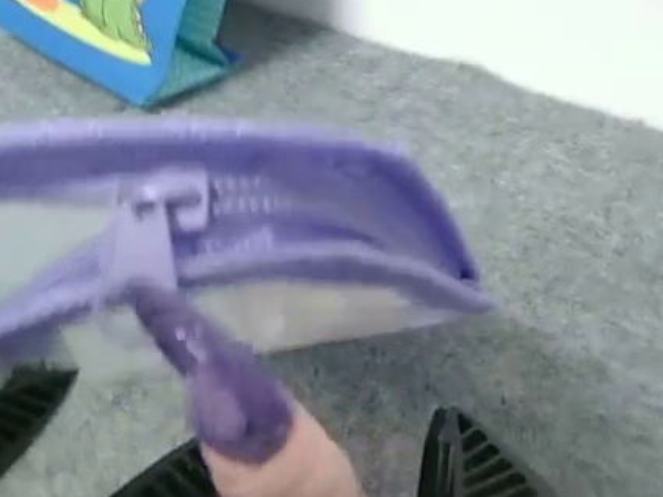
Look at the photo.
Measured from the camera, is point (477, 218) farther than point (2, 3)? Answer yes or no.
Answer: no
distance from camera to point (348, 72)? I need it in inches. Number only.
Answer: 18.3
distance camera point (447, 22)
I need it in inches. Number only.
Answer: 17.9
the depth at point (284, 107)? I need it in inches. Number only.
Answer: 17.3
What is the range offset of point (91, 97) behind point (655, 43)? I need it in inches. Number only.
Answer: 3.0
